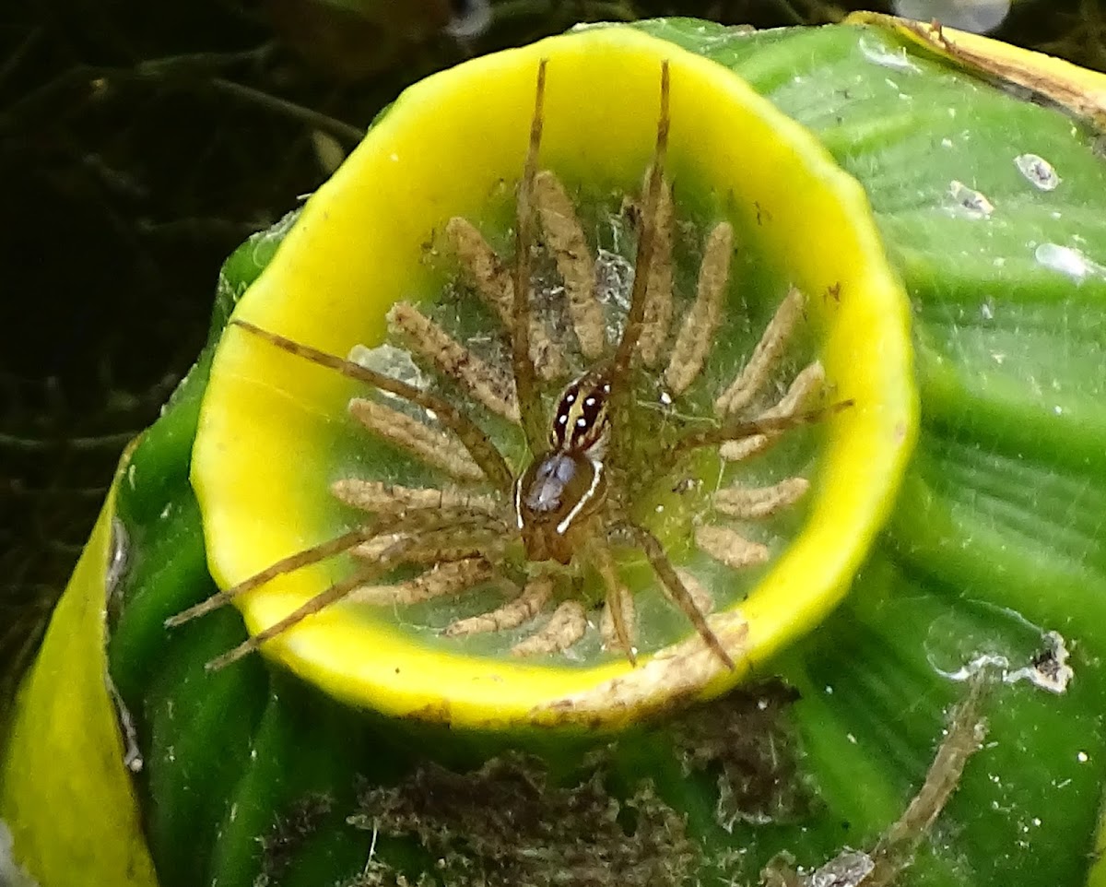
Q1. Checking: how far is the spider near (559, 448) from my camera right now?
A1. 3.8 cm

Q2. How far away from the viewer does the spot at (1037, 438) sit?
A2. 3.4 cm

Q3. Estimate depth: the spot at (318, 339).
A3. 3.6 cm

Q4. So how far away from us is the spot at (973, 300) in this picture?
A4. 3.4 cm

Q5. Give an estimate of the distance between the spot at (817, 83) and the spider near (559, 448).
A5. 0.8 cm

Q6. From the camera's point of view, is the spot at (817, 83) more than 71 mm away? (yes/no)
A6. no

